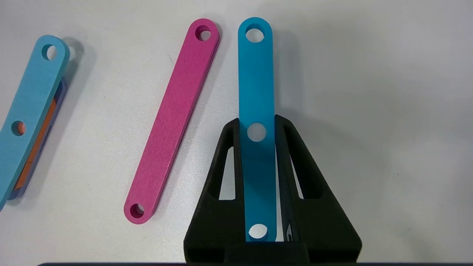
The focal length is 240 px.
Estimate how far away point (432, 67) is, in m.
0.132
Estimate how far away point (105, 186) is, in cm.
15.1
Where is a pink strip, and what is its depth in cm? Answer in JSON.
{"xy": [197, 50], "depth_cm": 13.6}
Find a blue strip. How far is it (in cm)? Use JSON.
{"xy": [43, 73], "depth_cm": 14.0}
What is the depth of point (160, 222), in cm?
14.8
